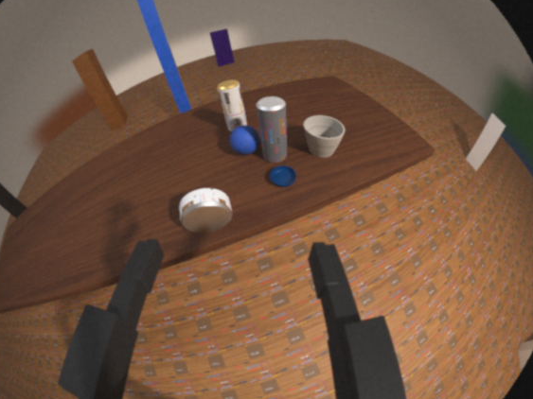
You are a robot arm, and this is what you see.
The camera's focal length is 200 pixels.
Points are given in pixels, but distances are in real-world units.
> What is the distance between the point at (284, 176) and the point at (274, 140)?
75 mm.
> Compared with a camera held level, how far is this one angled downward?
55°.
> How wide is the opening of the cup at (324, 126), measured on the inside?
82 mm.
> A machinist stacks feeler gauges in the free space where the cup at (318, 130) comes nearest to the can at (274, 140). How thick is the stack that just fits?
39 mm.
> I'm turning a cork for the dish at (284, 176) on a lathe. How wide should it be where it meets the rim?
49 mm.
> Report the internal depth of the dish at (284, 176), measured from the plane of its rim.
11 mm.
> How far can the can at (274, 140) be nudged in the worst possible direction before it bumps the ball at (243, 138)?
8 mm.
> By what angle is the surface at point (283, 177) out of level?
0°.
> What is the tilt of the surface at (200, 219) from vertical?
0°.
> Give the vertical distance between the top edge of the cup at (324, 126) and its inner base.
59 mm.
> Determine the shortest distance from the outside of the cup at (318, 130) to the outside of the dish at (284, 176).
69 mm.
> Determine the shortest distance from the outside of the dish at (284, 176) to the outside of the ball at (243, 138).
66 mm.
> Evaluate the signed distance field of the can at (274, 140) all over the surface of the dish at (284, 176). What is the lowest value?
22 mm.
